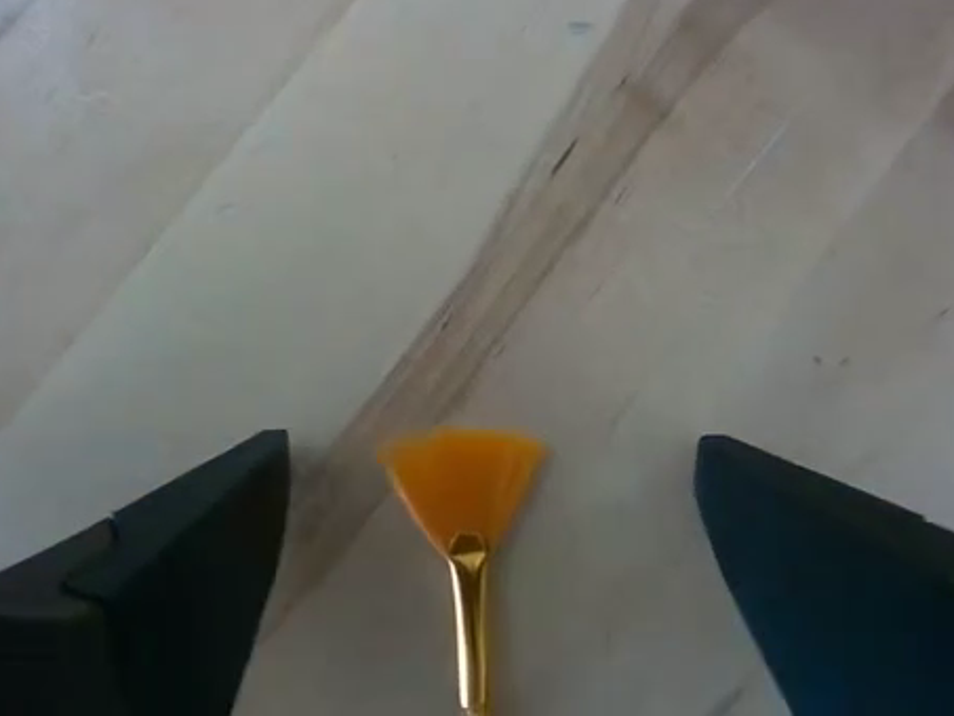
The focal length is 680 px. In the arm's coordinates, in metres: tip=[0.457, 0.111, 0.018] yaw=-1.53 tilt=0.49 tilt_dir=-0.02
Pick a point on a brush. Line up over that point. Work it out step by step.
Brush: pixel (462, 481)
Going straight down, the gripper lands at: (496, 462)
Error right in the picture ~ -0.005 m
Error up in the picture ~ -0.003 m
Picture right, in the arm's axes = (cos(yaw), sin(yaw)) = (cos(-1.53), sin(-1.53)) = (0.041, -0.999)
Picture up, in the arm's axes = (-sin(yaw), cos(yaw)) = (0.999, 0.041)
Move = error right * picture right + error up * picture up = -0.005 * (0.041, -0.999) + (-0.003) * (0.999, 0.041) = (-0.003, 0.005) m
New position = tip + move = (0.457, 0.111) + (-0.003, 0.005) = (0.454, 0.116) m
Length of the move = sqrt((-0.003)**2 + 0.005**2) = 0.006 m
Lined up before the move (within 0.02 m)? 0.006 < 0.02, so yes
